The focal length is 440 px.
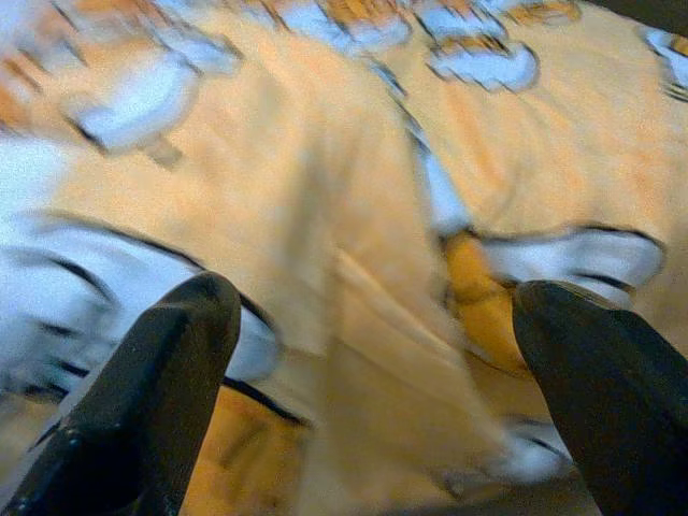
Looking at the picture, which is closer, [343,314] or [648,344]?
[648,344]

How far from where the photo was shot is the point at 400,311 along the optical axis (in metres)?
0.31

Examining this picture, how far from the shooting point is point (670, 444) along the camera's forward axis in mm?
61

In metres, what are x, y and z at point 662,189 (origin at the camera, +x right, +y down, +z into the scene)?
(0.266, -0.053, 0.363)

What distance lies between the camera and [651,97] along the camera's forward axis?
432mm

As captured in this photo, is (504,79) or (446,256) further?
(504,79)

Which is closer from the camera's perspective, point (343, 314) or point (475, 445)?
point (343, 314)

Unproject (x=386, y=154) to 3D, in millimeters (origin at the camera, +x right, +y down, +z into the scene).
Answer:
(29, -68, 301)

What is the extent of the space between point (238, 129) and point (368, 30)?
33.4 cm

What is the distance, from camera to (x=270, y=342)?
0.866 ft

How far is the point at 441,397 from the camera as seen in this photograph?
34.8 cm

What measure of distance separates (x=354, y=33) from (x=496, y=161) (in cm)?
31.6

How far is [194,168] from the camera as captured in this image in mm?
320

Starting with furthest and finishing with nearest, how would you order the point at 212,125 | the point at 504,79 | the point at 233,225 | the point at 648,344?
the point at 504,79, the point at 212,125, the point at 233,225, the point at 648,344

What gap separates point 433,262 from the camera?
29.9 cm

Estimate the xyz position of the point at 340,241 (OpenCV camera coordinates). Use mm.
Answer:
(-3, -8, 294)

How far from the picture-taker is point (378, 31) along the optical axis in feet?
1.84

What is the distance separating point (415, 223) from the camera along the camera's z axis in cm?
29.8

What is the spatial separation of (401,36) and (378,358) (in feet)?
1.35

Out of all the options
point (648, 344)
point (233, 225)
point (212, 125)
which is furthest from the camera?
point (212, 125)

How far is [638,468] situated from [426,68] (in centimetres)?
47.1

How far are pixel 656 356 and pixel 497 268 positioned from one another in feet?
0.85

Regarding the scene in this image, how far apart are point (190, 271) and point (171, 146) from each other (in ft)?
0.36
